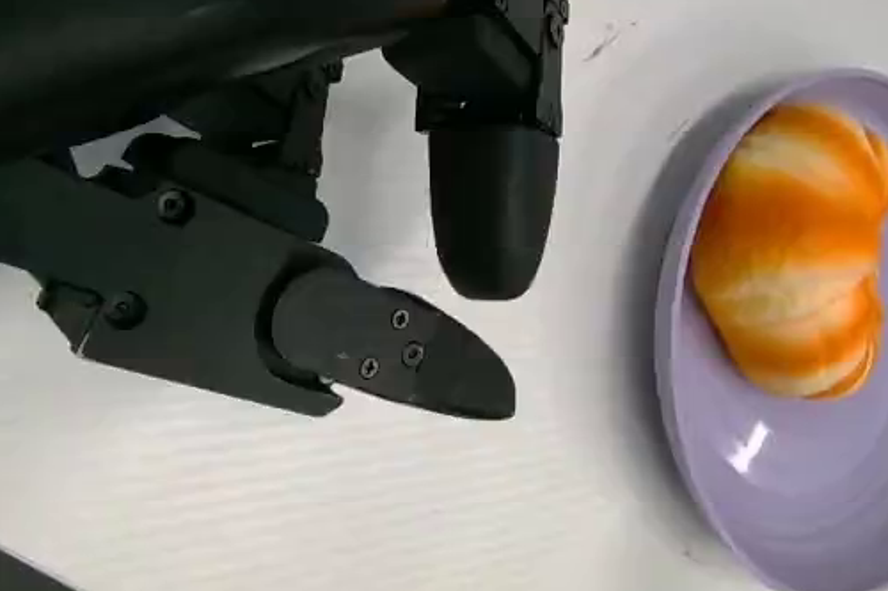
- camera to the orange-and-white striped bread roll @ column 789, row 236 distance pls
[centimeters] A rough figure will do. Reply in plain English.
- The estimated depth of the orange-and-white striped bread roll @ column 789, row 236 from the camera is 22cm.
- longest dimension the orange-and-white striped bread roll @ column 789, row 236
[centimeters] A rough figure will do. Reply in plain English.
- At its longest, the orange-and-white striped bread roll @ column 789, row 236 measures roughly 10cm.
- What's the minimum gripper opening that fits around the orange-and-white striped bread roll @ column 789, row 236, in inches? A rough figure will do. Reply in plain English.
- Edge to edge, the orange-and-white striped bread roll @ column 789, row 236 spans 2in.
